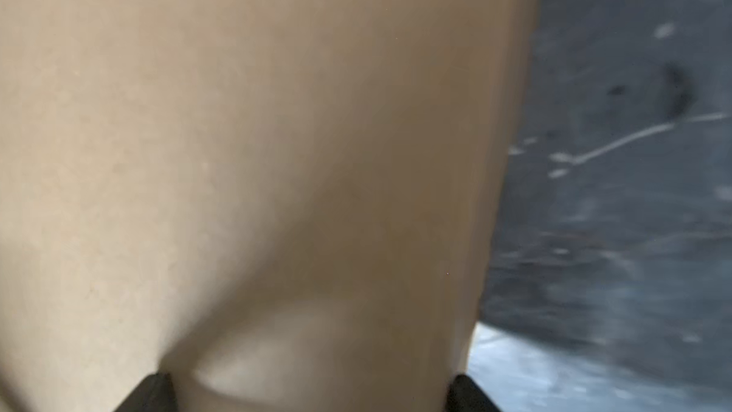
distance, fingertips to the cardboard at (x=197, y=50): 74 mm
